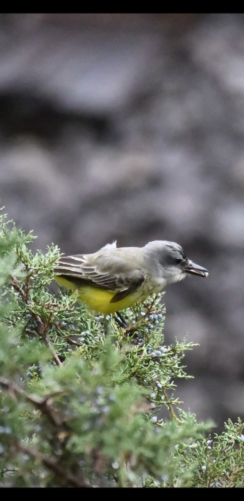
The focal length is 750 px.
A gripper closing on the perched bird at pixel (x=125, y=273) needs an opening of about 6.8 cm.
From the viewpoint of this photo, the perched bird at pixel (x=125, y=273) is 79.1 cm away.
